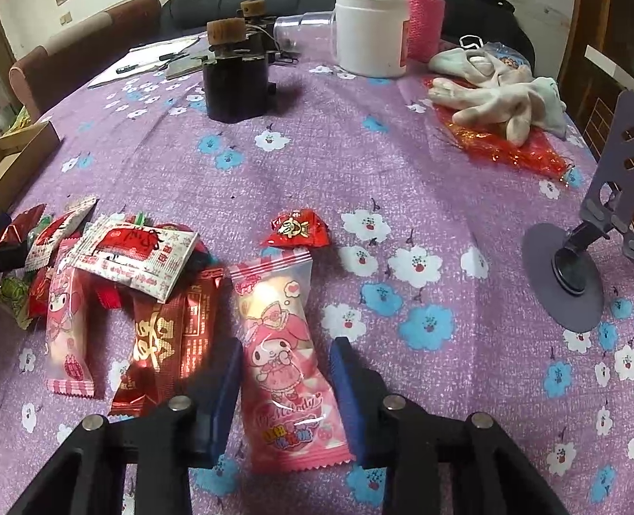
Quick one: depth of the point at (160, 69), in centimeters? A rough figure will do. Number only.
37
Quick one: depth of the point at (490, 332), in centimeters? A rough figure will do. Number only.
13
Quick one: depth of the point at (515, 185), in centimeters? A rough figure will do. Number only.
18
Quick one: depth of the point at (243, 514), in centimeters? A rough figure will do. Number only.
8
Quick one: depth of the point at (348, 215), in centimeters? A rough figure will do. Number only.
17
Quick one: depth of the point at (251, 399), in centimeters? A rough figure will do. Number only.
10
